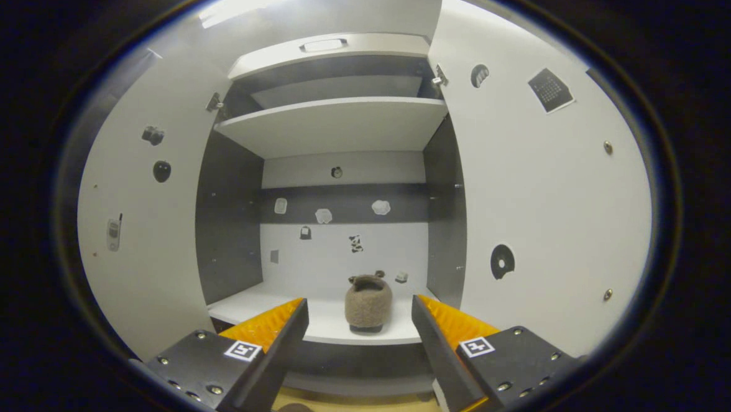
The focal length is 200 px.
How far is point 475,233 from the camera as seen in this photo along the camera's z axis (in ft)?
0.777

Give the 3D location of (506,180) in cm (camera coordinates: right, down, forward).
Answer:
(14.6, -3.2, 16.8)

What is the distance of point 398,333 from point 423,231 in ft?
1.089

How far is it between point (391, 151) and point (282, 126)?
31.3 centimetres

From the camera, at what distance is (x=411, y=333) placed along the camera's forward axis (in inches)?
9.94

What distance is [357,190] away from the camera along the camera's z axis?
0.553 m

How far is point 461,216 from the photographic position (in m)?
0.306

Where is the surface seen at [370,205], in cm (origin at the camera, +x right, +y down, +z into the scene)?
(1.5, -0.3, 54.7)

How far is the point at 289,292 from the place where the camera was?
47.4 centimetres

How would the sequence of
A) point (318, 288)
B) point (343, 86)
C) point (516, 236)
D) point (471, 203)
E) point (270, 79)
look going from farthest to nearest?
point (318, 288) → point (343, 86) → point (270, 79) → point (471, 203) → point (516, 236)

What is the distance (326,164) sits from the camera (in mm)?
568

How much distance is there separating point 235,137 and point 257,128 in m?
0.075

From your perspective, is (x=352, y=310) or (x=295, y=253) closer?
(x=352, y=310)

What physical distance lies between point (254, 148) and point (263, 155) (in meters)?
0.060

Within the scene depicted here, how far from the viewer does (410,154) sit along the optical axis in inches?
22.03

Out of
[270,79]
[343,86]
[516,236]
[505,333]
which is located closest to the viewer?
[505,333]

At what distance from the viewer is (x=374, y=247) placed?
533 mm

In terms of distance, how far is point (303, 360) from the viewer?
342 mm

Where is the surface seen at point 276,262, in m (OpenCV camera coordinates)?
(-0.268, 0.190, 0.536)

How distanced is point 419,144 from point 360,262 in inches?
15.83

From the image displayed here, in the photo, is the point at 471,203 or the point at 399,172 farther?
the point at 399,172

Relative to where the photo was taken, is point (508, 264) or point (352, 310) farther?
point (352, 310)

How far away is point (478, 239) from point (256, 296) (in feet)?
1.665
